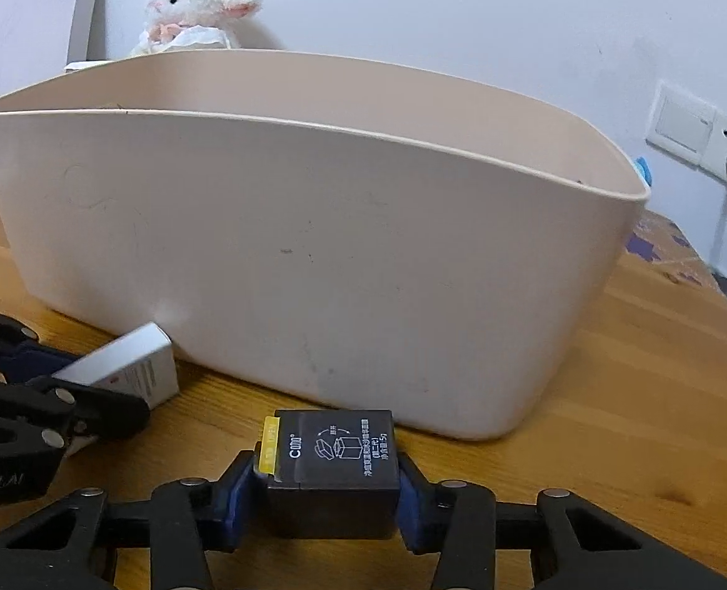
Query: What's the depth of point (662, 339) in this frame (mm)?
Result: About 283 millimeters.
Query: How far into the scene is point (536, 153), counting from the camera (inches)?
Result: Point (536, 153) sits about 10.7 inches away.
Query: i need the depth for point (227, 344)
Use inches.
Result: That's 6.7 inches.
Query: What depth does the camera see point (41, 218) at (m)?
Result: Roughly 0.155 meters from the viewpoint.
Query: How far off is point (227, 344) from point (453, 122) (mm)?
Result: roughly 209 millimeters
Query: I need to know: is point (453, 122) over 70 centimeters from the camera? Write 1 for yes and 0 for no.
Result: 0
